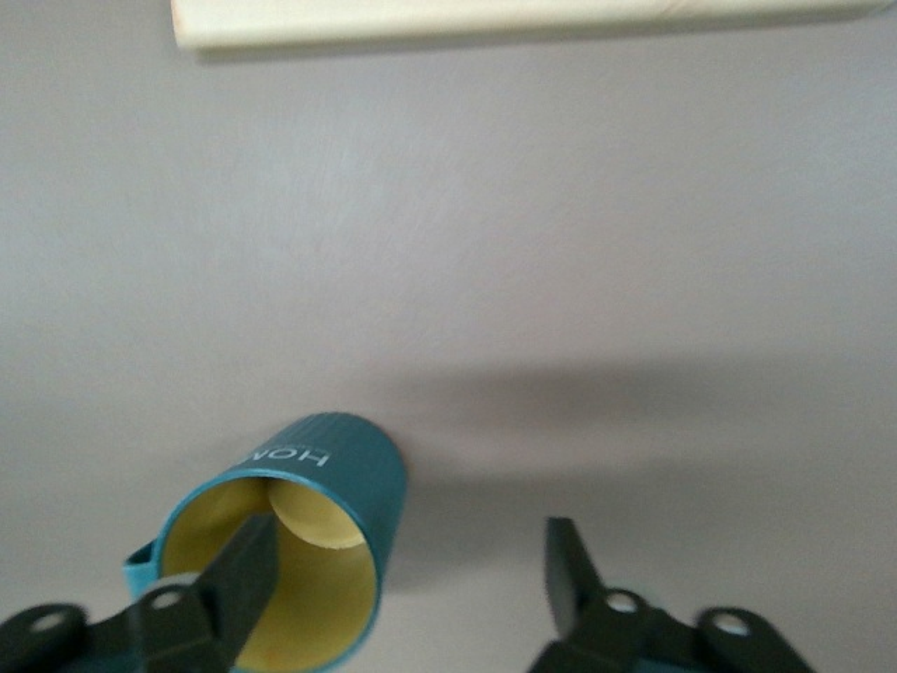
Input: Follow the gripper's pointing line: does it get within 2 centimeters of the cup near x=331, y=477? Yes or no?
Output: no
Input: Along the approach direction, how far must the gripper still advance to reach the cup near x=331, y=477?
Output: approximately 34 millimeters
